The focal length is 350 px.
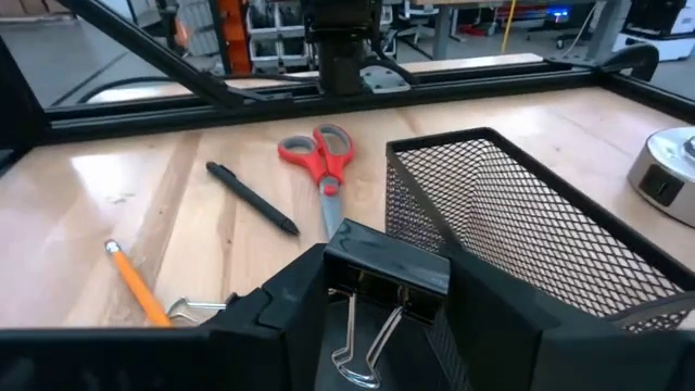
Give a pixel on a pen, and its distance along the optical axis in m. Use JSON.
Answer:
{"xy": [252, 198], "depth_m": 0.286}

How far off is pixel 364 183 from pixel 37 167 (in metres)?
0.332

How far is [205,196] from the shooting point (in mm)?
300

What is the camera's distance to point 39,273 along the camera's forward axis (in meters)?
0.233

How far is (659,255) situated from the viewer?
95mm

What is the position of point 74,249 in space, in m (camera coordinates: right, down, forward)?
(-0.200, 0.038, 0.250)

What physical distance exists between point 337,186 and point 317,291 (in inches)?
8.57

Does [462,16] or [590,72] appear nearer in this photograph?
[590,72]

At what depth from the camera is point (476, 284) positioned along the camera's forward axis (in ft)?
0.255

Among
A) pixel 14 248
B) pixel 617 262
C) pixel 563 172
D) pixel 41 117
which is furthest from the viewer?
pixel 41 117

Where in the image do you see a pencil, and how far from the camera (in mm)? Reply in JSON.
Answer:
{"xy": [137, 284], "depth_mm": 214}

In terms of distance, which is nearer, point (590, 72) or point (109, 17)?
point (109, 17)

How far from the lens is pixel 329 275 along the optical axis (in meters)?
0.097

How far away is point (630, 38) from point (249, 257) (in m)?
4.320

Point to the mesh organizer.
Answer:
(521,235)

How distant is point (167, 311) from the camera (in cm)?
20.2

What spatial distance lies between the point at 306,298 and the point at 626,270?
0.098m

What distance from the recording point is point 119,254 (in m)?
0.238

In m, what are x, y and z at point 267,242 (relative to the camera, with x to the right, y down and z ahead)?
(-0.059, 0.033, 0.251)

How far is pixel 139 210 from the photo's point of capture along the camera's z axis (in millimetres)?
286
